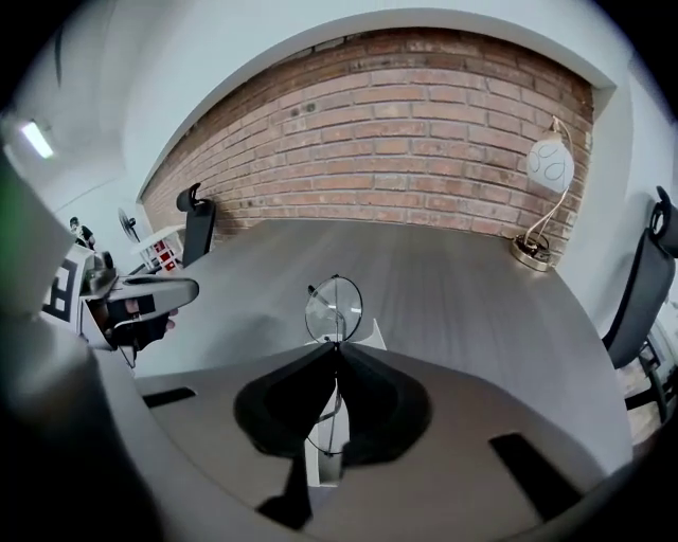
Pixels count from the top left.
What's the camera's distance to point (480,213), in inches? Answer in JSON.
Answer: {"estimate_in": 16}
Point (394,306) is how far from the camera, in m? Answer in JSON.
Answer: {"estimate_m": 0.26}
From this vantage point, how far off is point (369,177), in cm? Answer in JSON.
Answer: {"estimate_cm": 51}
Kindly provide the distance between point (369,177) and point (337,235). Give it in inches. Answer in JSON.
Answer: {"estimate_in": 9}
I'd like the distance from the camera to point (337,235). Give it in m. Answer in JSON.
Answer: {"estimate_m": 0.51}
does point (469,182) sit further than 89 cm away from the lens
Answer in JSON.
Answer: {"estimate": false}
